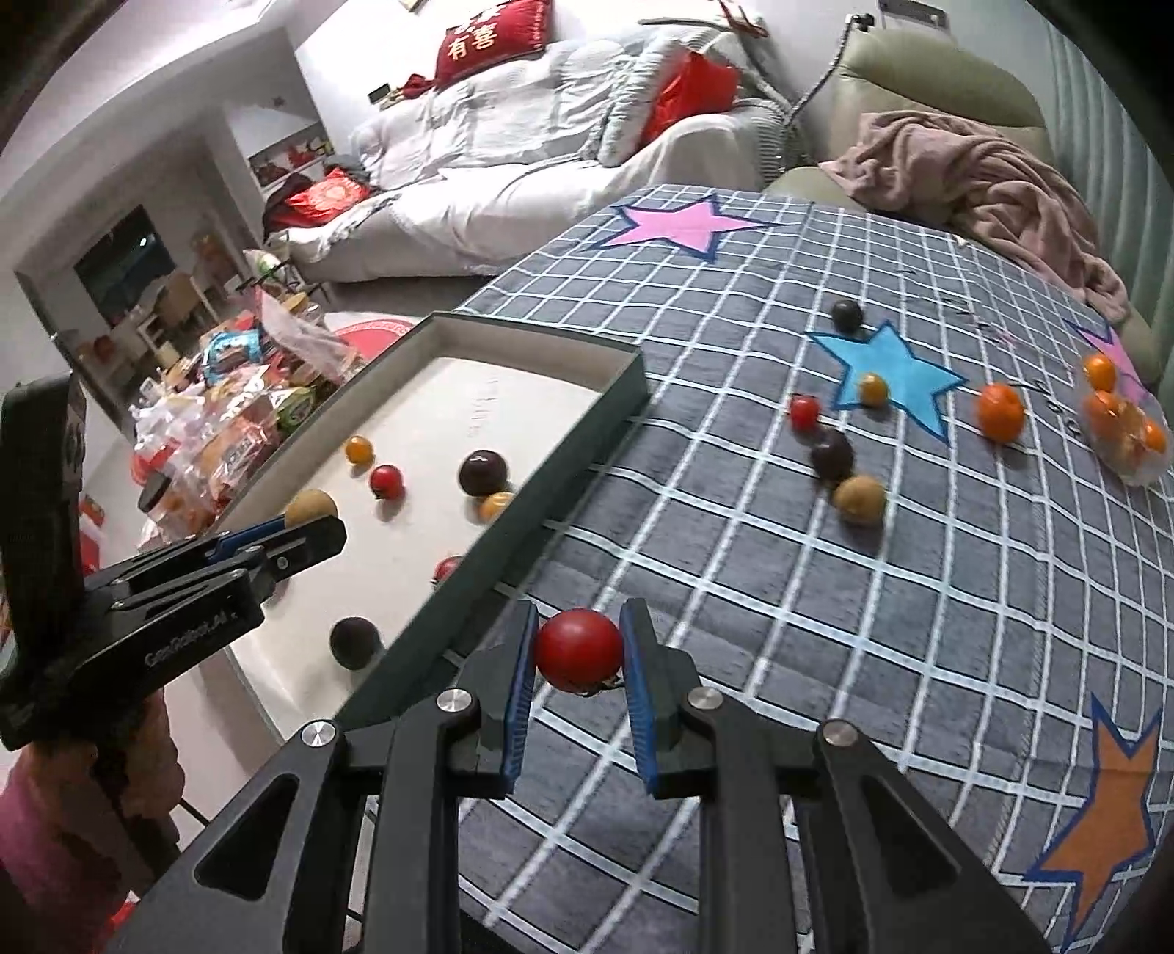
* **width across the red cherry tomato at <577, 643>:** 0.022 metres
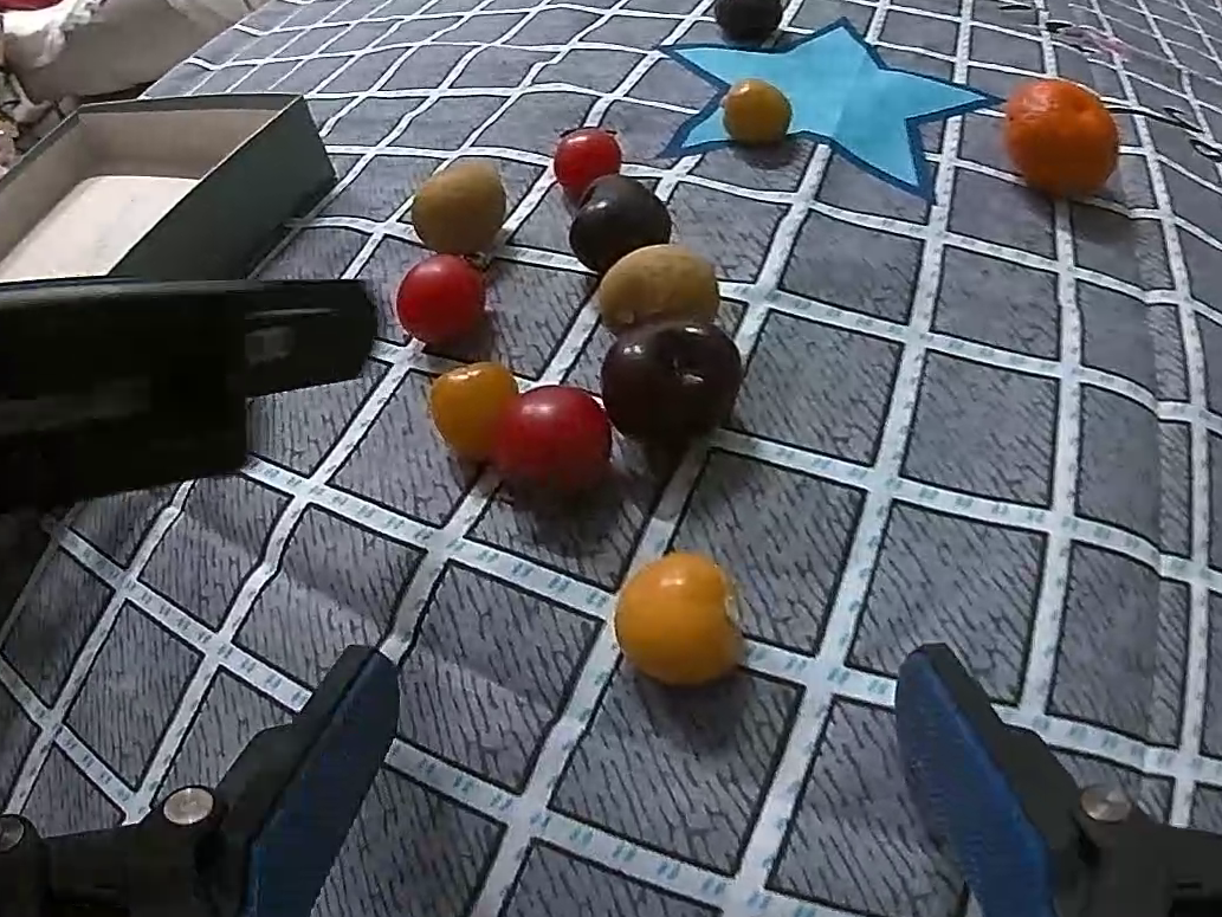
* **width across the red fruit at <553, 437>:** 0.023 metres
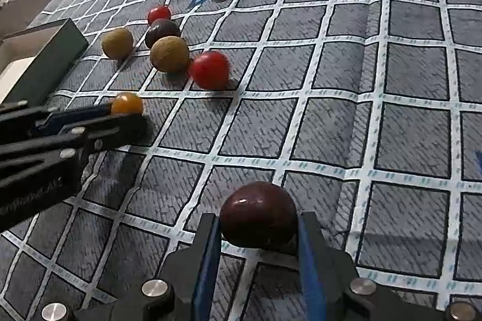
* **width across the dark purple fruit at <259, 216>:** 0.027 metres
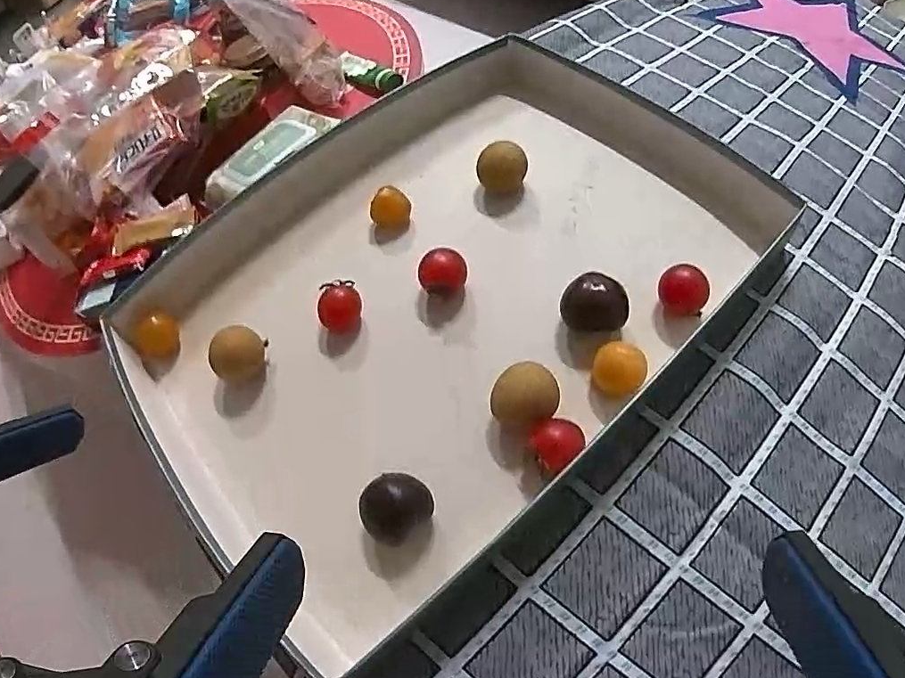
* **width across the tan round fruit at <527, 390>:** 0.027 metres
